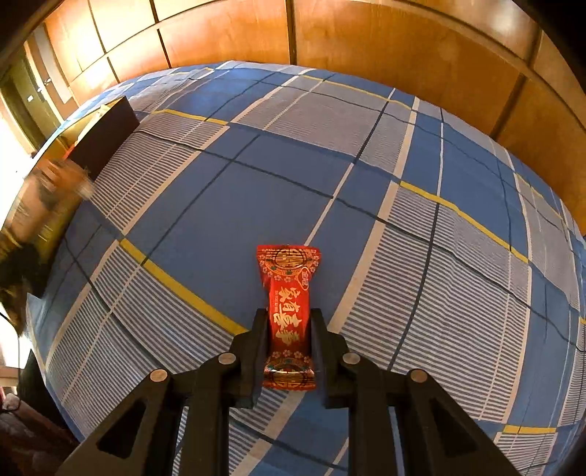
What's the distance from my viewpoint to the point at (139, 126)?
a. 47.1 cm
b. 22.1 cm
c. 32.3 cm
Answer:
b
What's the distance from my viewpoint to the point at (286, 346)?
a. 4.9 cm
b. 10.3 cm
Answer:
b
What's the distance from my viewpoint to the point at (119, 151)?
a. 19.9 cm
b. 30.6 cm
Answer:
a
